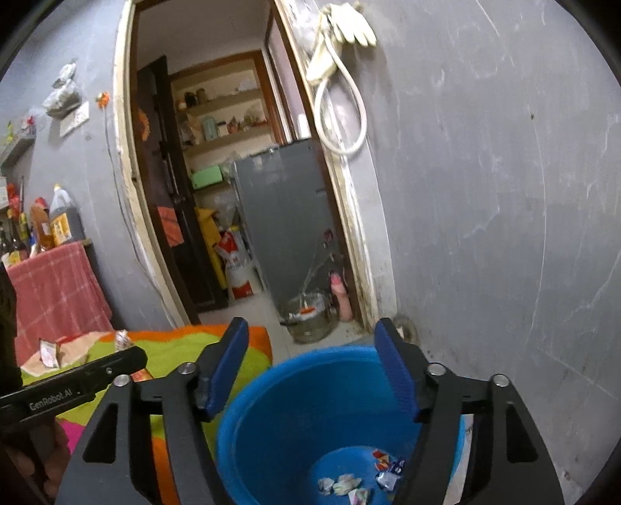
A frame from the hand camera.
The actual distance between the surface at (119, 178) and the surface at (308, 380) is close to 82.3cm.
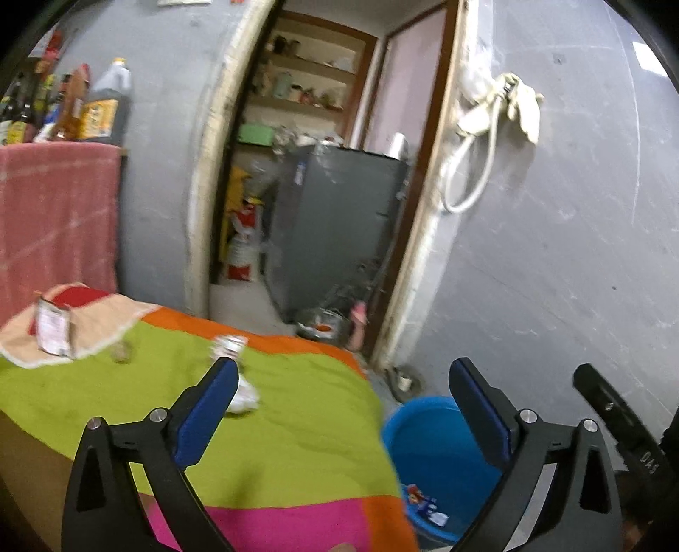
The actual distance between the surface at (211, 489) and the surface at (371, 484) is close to 13.7cm.
